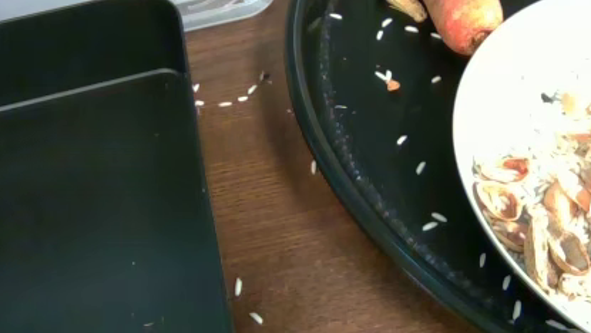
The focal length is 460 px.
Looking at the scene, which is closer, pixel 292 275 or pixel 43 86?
pixel 292 275

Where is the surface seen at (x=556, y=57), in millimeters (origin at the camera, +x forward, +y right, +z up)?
(212, 124, 52)

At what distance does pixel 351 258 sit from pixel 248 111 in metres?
0.09

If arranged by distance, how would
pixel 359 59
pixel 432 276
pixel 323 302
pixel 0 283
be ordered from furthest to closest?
pixel 359 59
pixel 0 283
pixel 323 302
pixel 432 276

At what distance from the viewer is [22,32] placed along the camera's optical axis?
22.3 cm

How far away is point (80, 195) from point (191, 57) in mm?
91

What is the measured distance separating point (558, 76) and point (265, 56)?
145 mm

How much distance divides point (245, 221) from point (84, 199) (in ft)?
0.25

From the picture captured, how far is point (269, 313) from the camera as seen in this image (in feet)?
0.59

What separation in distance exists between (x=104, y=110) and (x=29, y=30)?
0.05 m

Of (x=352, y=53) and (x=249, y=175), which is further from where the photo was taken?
(x=352, y=53)

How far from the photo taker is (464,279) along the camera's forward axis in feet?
0.56

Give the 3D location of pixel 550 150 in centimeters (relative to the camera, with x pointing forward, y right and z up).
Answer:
(18.9, 10.8, 0.7)

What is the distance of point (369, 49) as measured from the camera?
0.24 m

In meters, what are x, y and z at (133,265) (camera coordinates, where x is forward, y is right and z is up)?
(0.197, -0.067, -0.042)

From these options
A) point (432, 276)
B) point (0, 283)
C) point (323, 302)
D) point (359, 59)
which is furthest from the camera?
point (359, 59)

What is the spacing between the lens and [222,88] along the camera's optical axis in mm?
242

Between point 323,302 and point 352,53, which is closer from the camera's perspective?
point 323,302

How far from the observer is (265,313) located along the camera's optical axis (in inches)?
7.08

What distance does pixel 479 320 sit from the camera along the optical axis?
0.15 meters

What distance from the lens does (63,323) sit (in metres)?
0.19

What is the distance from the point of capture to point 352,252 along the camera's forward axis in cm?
18.8

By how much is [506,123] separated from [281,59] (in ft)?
0.39
